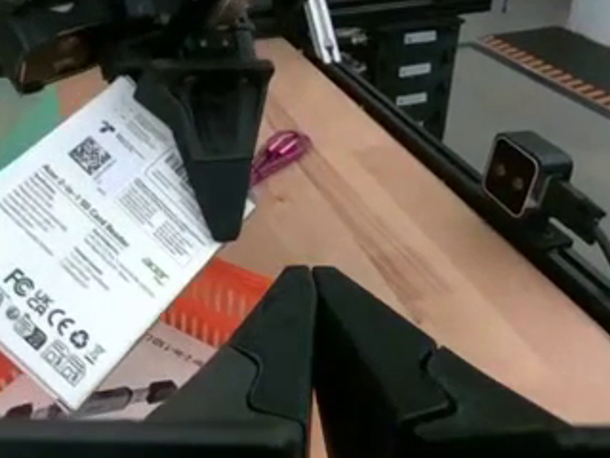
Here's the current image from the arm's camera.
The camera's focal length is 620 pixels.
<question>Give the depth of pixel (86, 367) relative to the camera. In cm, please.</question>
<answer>Approximately 22.4 cm.</answer>
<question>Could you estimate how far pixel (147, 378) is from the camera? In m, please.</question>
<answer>0.301 m or so.</answer>
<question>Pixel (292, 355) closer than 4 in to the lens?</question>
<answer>Yes</answer>
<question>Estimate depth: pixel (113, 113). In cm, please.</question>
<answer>It's 26.4 cm away.</answer>
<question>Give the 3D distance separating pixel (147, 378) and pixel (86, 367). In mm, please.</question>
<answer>Roughly 79 mm in a straight line.</answer>
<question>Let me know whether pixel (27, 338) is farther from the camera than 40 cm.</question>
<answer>No</answer>
